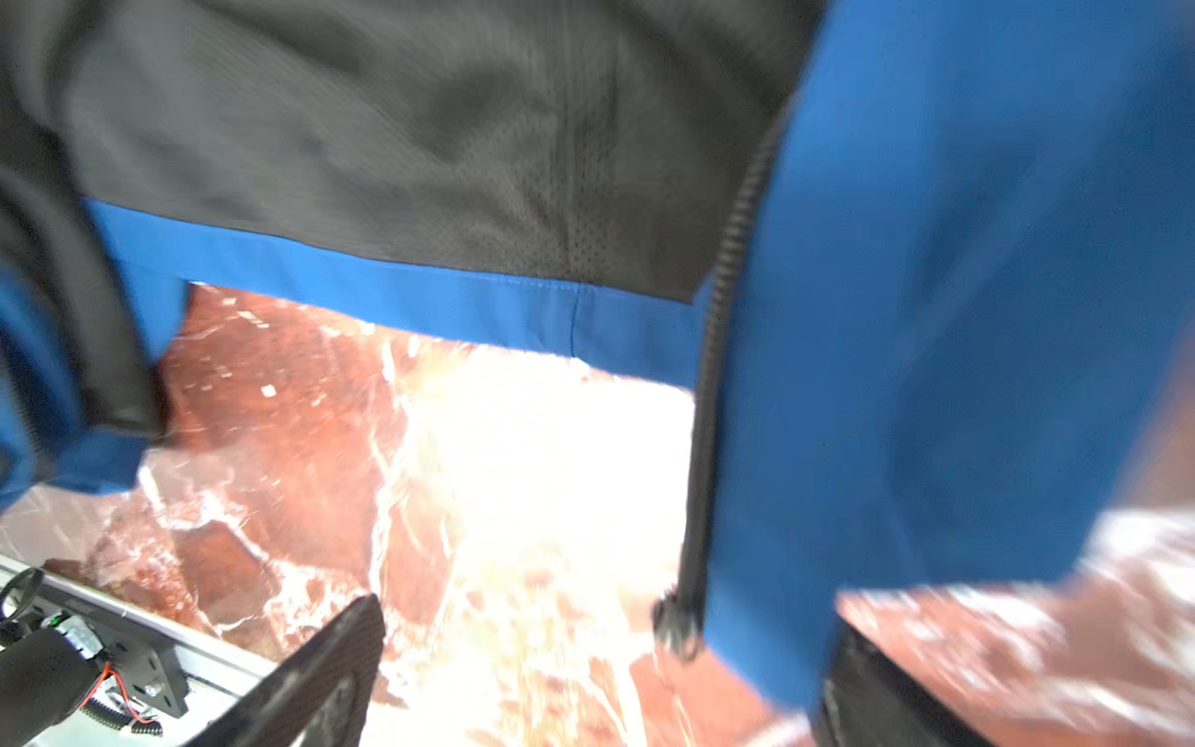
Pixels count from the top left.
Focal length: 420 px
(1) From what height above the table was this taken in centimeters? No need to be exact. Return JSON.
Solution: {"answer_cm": 13}
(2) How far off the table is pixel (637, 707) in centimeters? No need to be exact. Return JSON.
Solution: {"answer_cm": 0}
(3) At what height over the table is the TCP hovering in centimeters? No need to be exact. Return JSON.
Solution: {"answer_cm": 6}
